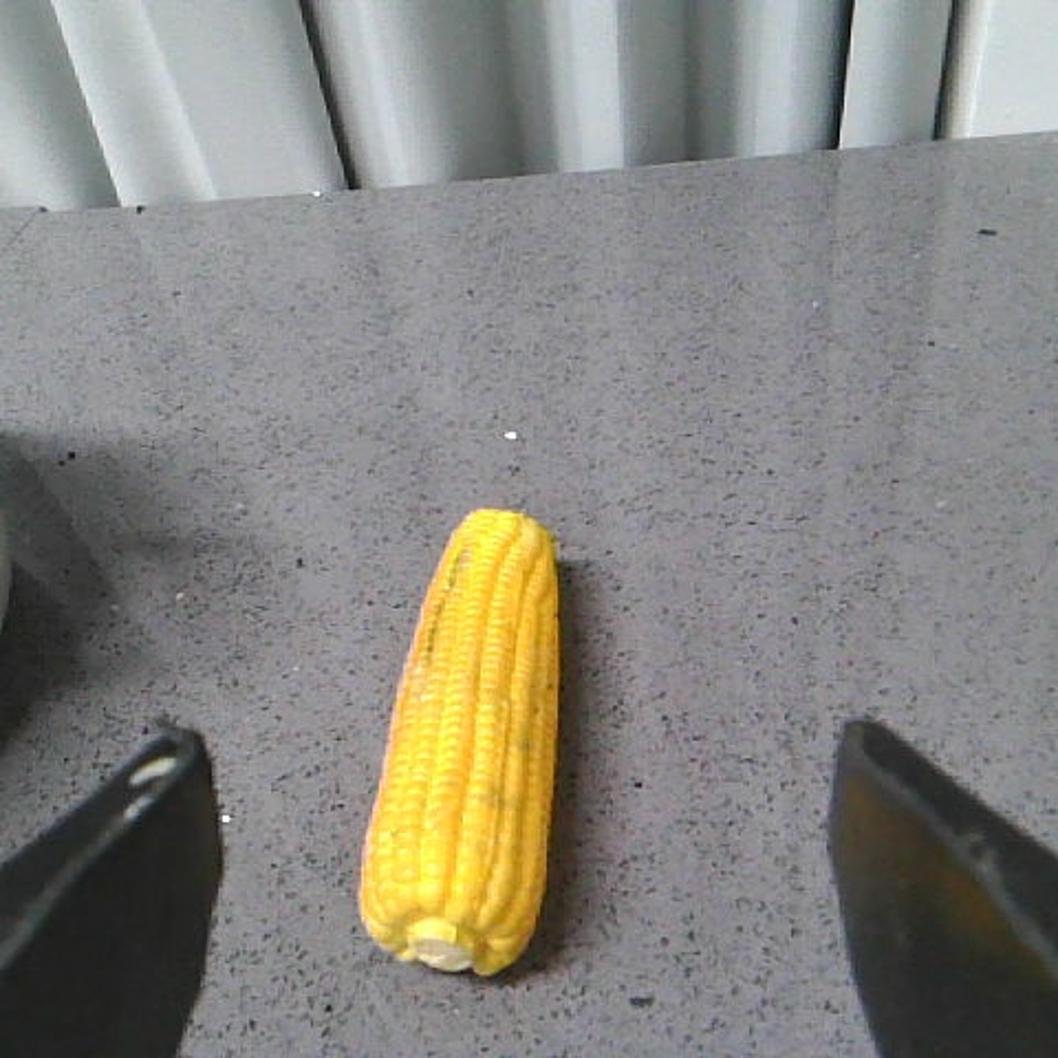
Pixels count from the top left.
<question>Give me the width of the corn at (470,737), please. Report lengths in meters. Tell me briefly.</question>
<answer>The corn at (470,737) measures 0.051 meters across.</answer>
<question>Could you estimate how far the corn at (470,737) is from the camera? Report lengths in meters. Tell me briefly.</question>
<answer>The corn at (470,737) is at a depth of 0.302 meters.</answer>
